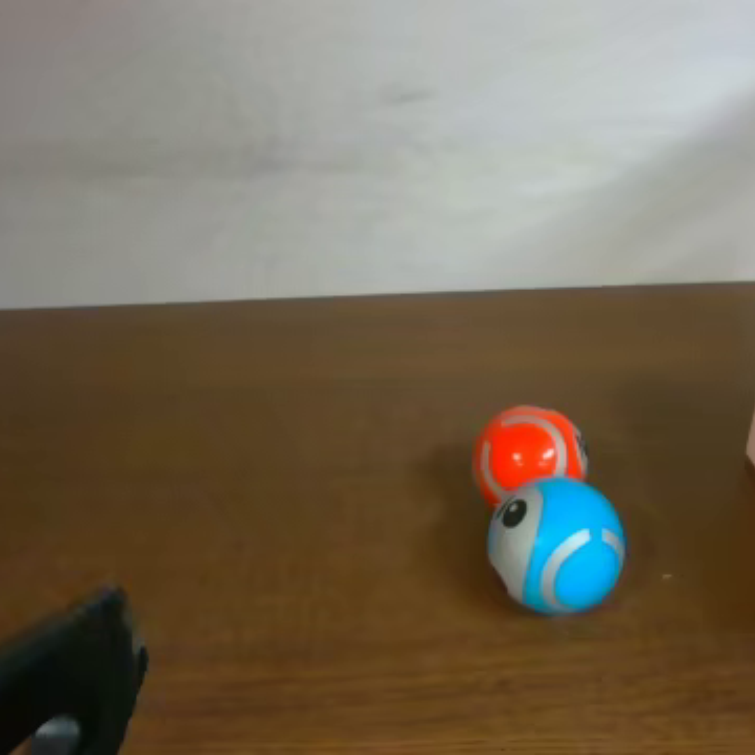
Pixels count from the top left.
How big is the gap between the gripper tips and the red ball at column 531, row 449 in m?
Approx. 0.235 meters
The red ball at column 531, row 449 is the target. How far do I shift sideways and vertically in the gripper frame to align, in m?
Right 0.030 meters; down 0.103 meters
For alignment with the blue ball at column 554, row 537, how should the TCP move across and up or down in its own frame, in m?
Right 0.035 meters; down 0.107 meters
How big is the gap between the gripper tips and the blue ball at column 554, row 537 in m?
Approx. 0.186 meters
